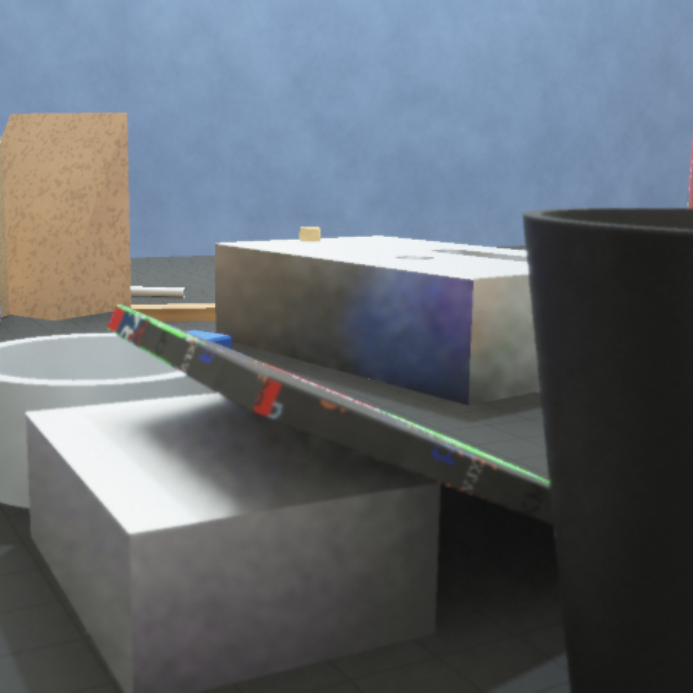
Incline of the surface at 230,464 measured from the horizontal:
0 deg
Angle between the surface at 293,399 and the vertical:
0 deg
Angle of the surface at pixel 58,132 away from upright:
28 deg
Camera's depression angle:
10 deg
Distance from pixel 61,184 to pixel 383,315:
28.5 centimeters
